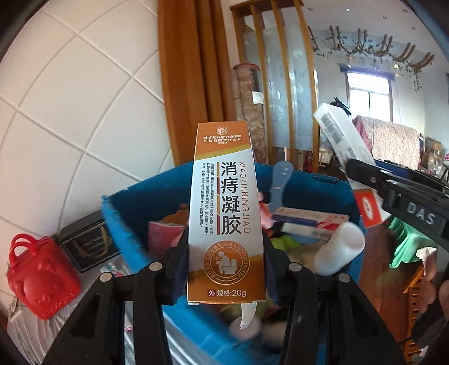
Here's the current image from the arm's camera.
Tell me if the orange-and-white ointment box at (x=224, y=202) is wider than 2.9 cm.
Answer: yes
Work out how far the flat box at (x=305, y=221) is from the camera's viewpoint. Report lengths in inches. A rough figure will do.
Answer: 10 in
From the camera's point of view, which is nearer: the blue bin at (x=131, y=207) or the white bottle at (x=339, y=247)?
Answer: the white bottle
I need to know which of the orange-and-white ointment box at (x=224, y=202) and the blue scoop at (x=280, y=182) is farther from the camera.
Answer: the blue scoop
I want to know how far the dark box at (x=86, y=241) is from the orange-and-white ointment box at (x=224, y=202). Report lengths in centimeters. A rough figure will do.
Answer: 67 cm
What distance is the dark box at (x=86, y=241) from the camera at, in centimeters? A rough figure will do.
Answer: 48 cm
